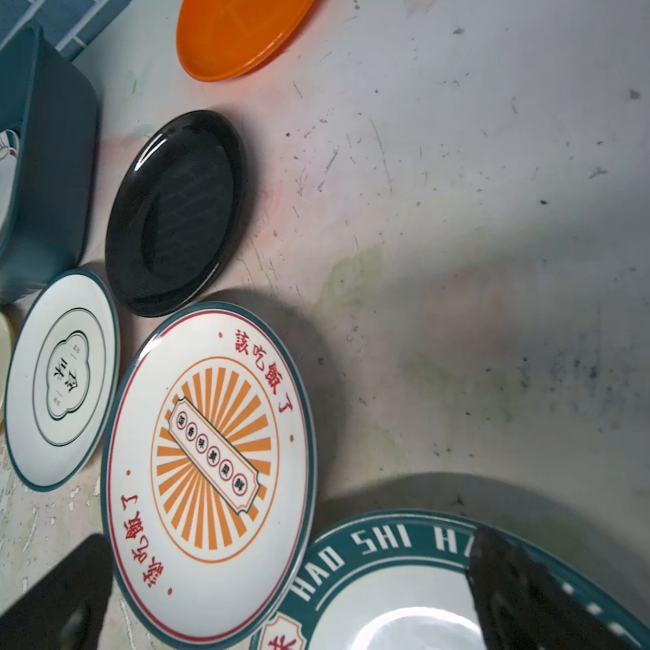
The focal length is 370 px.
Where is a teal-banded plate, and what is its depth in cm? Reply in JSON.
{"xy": [378, 590], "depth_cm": 16.3}
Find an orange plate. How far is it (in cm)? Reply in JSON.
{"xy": [230, 32], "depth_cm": 29.3}
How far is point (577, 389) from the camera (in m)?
0.144
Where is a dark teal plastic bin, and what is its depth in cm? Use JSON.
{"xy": [32, 96], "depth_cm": 31.9}
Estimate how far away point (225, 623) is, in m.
0.189
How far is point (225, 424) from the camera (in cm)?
22.4
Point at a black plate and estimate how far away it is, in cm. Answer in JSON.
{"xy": [180, 195], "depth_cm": 28.9}
